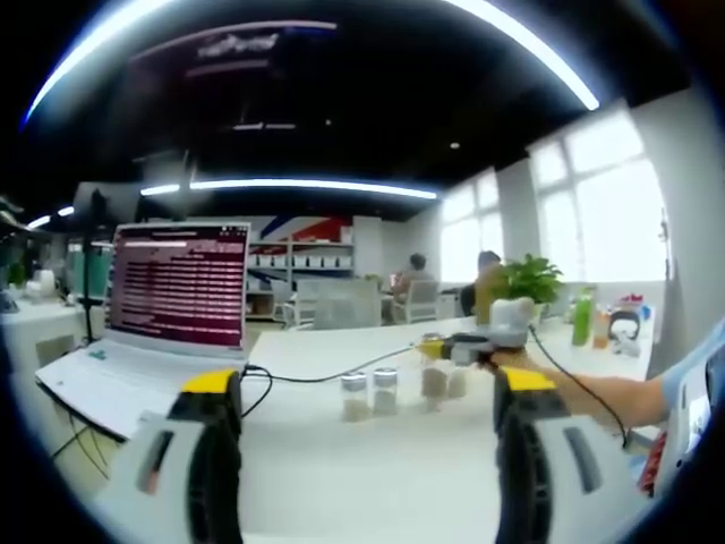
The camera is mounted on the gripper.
Between pixel (x=454, y=189) and pixel (x=332, y=240), the one more in the foreground is pixel (x=454, y=189).
Of pixel (x=441, y=252) and pixel (x=289, y=164), the more remote from the camera is pixel (x=441, y=252).
The distance between the lens and pixel (x=254, y=283) is 4.6 metres.
The distance between the camera and pixel (x=324, y=322) comes out to 1.6 metres.
The distance between the lens and pixel (x=428, y=190) is 4.3 metres.
The actual distance between pixel (x=254, y=283) and pixel (x=324, y=322) is close to 3.7 metres.
